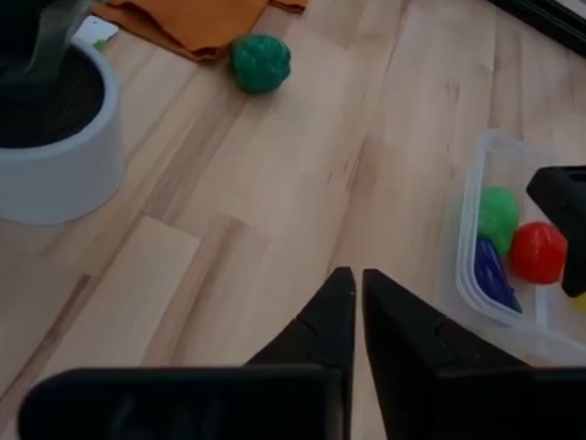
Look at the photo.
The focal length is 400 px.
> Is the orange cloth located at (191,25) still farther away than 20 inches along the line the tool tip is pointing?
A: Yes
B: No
B
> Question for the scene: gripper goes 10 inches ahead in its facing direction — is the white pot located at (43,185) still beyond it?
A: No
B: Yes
A
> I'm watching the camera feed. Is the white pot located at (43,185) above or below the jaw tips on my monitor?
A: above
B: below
A
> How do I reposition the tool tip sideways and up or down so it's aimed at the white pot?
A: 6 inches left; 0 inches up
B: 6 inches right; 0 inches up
A
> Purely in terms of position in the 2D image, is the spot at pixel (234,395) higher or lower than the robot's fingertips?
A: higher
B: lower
B
